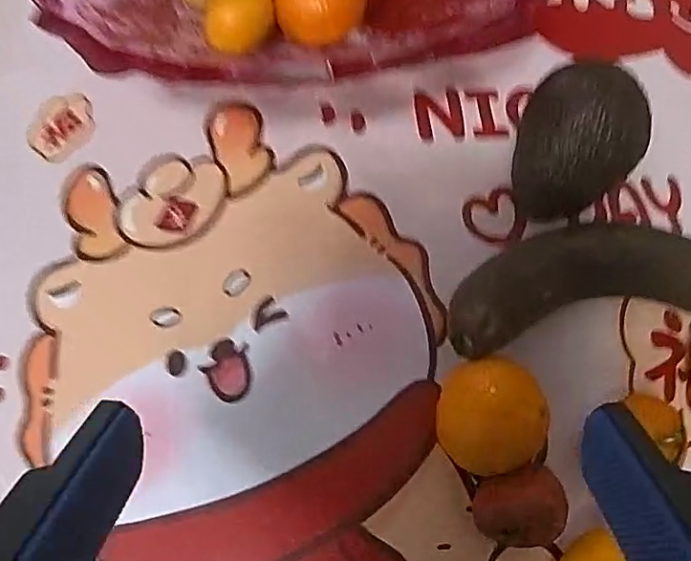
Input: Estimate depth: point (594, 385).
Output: 0.22 metres
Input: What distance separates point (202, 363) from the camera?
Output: 0.22 metres
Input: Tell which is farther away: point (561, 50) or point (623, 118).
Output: point (561, 50)
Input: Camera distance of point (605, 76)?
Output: 0.22 metres
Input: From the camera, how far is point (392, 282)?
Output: 0.24 metres
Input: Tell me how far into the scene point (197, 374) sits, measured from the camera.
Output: 0.22 metres
